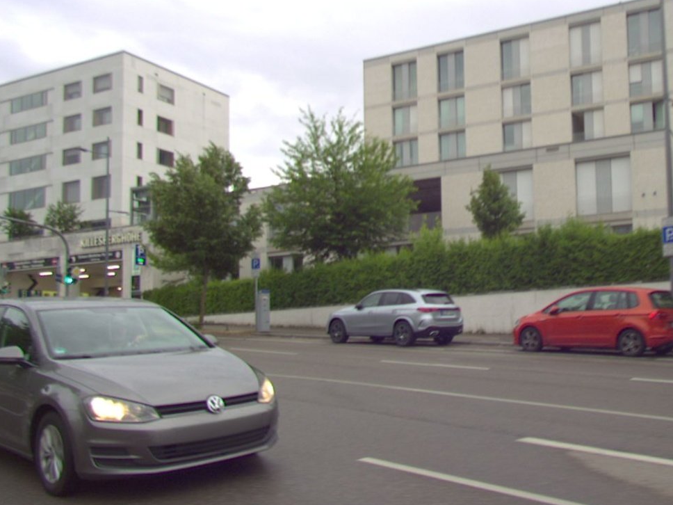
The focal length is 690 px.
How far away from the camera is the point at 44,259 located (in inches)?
2346

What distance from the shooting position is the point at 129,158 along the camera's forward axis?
6398 cm

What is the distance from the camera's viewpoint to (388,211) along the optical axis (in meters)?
34.8

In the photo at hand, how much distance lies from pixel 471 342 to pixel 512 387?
35.8 feet

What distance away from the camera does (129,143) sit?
6411cm

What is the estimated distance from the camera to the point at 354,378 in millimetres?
12252

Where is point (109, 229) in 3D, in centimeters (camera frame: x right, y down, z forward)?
(-1879, -175, 6307)

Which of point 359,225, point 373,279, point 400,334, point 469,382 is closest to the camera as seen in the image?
point 469,382

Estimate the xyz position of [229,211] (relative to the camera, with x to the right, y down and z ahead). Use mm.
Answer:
(-4429, -1674, 31193)

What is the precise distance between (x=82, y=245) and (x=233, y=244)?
30986 millimetres

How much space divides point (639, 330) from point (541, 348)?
265 cm

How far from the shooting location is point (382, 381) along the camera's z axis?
11767 millimetres

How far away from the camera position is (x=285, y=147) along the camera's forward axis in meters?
34.8

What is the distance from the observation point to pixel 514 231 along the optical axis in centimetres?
2737

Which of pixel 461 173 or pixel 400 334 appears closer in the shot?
pixel 400 334

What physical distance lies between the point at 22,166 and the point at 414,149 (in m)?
37.5

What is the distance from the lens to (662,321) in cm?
1402

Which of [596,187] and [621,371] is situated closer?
[621,371]

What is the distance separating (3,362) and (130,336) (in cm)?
160

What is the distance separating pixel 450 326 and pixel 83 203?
5235 cm

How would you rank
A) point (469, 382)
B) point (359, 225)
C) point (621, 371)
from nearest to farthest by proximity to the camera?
point (469, 382)
point (621, 371)
point (359, 225)

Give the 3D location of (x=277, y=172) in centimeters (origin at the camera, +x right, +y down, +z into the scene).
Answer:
(-272, -378, 3490)

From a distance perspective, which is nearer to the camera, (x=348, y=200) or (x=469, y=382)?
(x=469, y=382)
